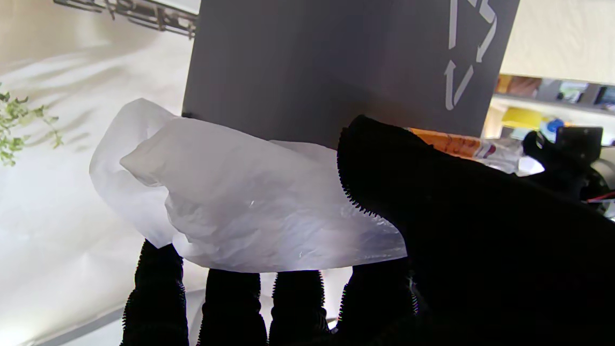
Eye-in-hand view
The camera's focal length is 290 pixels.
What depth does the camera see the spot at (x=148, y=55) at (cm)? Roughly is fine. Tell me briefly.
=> The spot at (x=148, y=55) is at a depth of 49cm.
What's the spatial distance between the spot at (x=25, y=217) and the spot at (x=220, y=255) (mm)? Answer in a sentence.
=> In the real scene, the spot at (x=25, y=217) and the spot at (x=220, y=255) are separated by 495mm, point to point.
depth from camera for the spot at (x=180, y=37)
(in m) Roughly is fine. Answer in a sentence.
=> The camera sees the spot at (x=180, y=37) at a depth of 0.52m.
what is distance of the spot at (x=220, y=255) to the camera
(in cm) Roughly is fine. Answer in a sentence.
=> The estimated depth of the spot at (x=220, y=255) from the camera is 10cm.
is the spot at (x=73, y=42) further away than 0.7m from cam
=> no
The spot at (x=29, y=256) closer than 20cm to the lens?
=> no
